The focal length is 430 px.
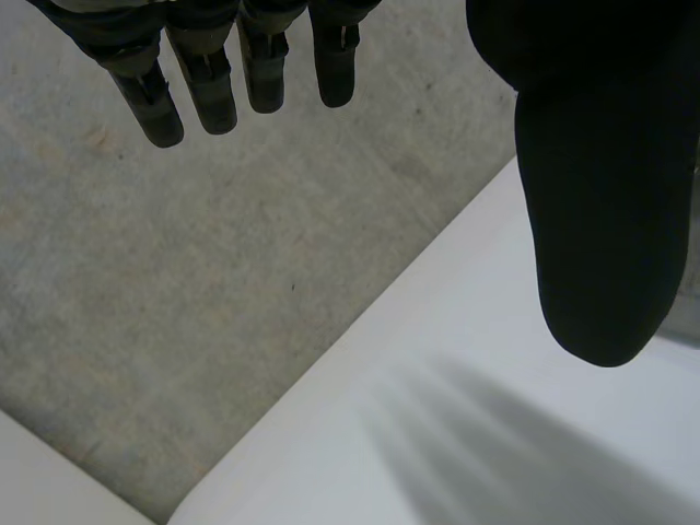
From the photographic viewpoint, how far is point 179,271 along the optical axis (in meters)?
0.568

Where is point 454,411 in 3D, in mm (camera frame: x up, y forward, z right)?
(-110, 324, 78)

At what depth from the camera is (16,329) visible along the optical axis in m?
0.530

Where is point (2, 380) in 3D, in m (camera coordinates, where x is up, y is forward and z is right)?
(-0.142, 0.532, -0.435)

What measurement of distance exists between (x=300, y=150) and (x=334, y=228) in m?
0.117

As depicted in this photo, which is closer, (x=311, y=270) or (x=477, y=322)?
(x=477, y=322)

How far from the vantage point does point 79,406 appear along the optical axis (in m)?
0.554

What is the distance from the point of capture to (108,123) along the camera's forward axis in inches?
21.02

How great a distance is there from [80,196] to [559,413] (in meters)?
0.569

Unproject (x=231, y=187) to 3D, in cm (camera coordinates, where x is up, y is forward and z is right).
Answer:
(10.5, 57.4, -16.0)

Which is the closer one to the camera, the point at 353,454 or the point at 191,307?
the point at 353,454

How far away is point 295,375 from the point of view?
2.015ft

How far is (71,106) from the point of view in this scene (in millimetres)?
523

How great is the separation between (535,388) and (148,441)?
0.518 meters

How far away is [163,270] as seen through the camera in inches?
22.18

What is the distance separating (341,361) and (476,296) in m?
0.205

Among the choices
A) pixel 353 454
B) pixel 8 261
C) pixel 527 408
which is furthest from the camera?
pixel 8 261

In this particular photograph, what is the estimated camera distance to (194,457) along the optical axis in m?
0.592

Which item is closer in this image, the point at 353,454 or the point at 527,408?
the point at 527,408

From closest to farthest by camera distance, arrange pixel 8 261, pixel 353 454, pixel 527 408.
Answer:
pixel 527 408
pixel 353 454
pixel 8 261

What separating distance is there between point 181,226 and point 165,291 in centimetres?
8.8

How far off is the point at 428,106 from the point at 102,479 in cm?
68.7

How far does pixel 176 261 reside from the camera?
22.29 inches
